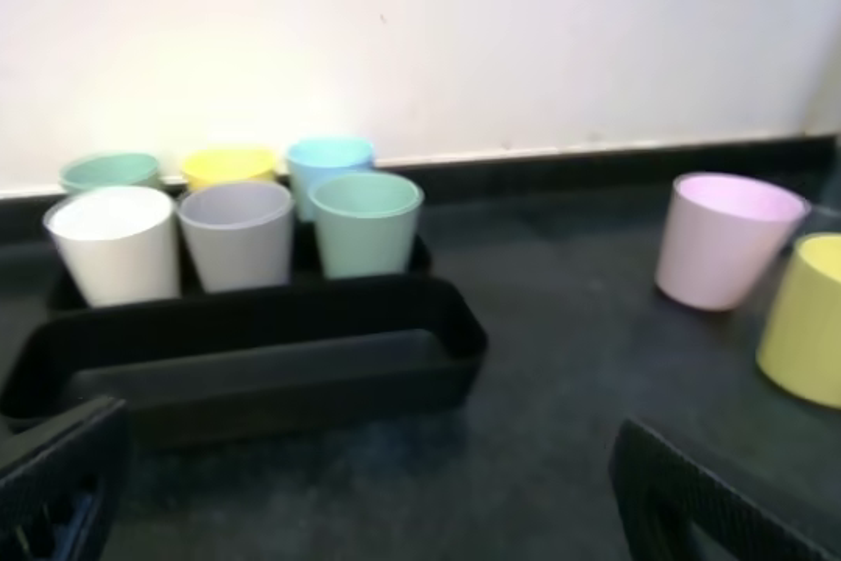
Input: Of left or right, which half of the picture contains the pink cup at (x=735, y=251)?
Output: right
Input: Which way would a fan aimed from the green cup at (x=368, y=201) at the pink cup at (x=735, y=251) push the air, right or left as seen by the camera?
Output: right
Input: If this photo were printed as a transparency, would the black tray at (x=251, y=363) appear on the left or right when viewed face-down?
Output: right
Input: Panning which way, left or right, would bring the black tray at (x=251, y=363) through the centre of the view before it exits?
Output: left
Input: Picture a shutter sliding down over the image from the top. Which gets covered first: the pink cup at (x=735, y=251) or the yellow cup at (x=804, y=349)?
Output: the pink cup
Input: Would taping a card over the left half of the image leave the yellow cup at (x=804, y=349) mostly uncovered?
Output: yes
